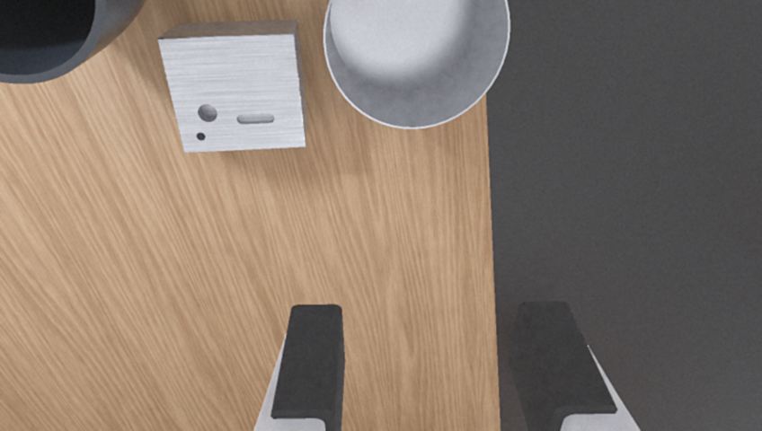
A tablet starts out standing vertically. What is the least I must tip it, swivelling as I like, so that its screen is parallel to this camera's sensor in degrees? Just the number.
58
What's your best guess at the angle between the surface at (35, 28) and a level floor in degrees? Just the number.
85
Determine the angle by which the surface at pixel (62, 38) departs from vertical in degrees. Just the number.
5
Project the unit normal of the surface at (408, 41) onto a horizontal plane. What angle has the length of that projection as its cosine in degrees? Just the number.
90
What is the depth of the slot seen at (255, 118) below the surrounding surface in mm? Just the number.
5
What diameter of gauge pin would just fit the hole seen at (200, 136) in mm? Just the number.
6
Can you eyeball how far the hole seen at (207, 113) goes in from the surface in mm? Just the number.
11
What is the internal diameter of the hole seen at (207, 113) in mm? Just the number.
13
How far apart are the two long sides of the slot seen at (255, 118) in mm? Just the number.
7
